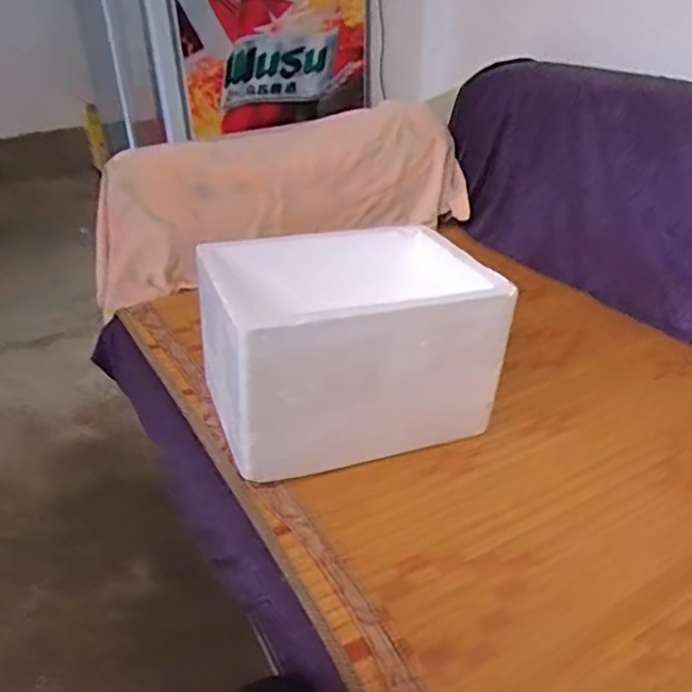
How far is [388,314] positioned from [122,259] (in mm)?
802

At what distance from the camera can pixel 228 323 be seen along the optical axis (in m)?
0.768

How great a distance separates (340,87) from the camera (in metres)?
1.705

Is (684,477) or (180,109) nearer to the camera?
(684,477)

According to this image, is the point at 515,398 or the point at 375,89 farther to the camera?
the point at 375,89

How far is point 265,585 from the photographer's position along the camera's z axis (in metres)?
0.627

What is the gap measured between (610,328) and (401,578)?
665mm

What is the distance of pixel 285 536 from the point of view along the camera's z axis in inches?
24.26

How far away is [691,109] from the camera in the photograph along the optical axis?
954 mm

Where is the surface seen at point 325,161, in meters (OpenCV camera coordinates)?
(-0.045, -0.399, 1.321)

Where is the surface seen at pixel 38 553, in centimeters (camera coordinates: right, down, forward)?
(-60.6, 40.8, 120.6)

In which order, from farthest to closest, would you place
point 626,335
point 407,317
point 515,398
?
point 626,335 → point 515,398 → point 407,317

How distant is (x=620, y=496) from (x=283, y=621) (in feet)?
1.283

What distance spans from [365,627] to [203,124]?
5.496 ft

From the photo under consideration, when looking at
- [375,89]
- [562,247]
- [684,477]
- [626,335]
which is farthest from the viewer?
[375,89]

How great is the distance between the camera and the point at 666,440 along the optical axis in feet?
2.523

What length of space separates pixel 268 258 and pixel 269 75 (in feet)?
3.635

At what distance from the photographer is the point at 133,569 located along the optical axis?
1.143 meters

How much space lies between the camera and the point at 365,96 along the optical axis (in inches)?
70.49

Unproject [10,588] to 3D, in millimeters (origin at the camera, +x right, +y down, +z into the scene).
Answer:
(-622, 449, 1132)

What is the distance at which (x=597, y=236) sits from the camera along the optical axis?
1124 mm

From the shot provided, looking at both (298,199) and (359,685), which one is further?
(298,199)

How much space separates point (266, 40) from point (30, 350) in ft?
3.695
